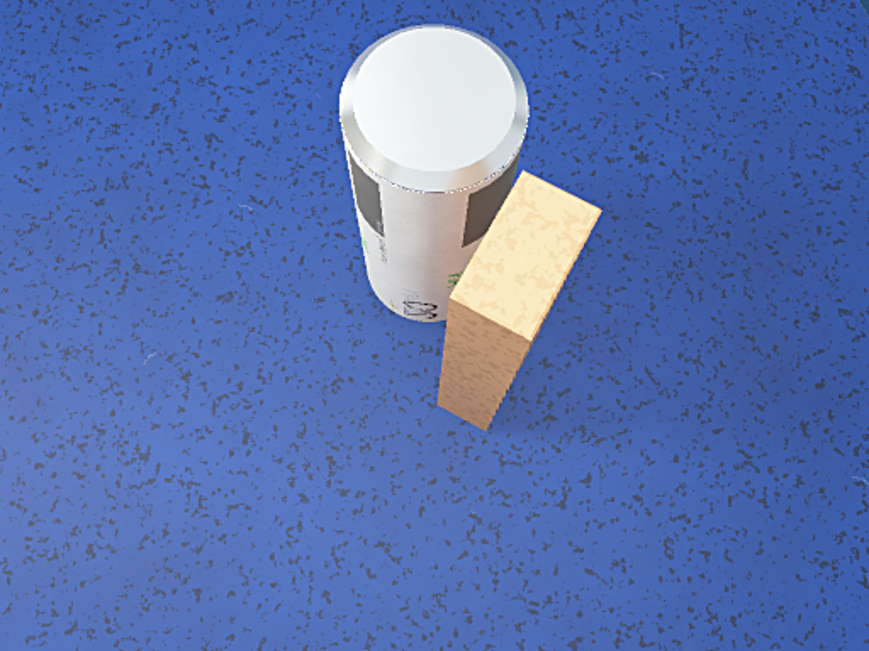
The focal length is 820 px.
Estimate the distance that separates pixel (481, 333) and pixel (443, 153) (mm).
50 millimetres.
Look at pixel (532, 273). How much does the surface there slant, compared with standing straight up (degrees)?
90 deg.
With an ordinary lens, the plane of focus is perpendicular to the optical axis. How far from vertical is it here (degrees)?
74 deg.
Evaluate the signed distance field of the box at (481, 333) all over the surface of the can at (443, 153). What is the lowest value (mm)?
8 millimetres.
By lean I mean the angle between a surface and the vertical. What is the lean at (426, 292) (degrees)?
0 deg.
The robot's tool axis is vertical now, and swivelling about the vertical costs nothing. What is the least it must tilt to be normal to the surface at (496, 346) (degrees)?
90 deg.
